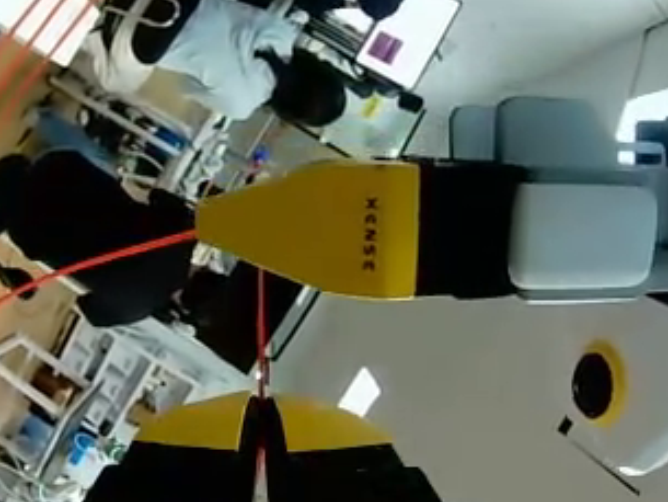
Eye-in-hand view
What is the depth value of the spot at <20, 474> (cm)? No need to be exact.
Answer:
201 centimeters
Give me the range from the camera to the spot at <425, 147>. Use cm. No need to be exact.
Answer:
589 centimeters
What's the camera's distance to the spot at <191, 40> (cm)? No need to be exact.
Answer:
120 centimeters
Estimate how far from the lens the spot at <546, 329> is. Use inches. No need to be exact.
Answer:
87 inches
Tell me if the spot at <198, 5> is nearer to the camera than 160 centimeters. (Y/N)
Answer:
Y
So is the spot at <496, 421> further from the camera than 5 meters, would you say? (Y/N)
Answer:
N
